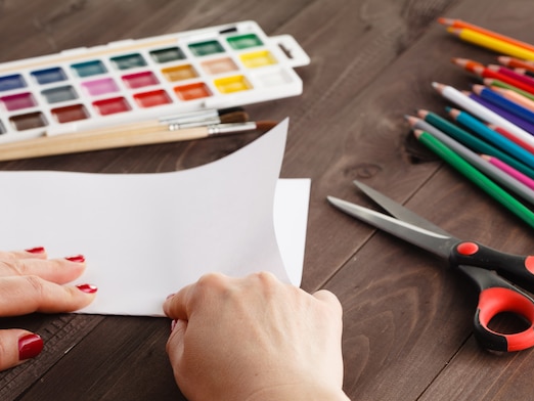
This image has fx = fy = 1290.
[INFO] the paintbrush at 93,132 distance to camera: 76.0 centimeters
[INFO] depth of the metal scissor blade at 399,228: 69.4 centimeters
